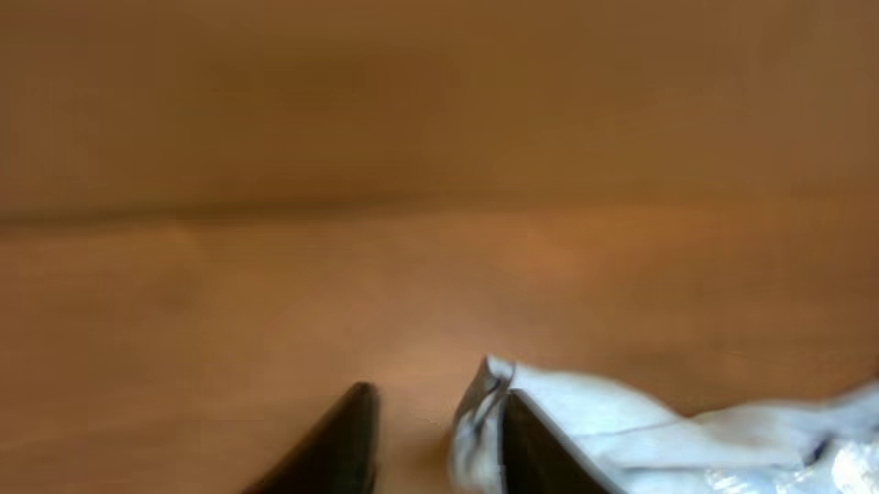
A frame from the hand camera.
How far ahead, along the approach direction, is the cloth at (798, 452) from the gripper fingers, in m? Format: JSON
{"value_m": 0.17}
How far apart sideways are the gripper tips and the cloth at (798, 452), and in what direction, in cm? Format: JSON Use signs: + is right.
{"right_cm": 28}
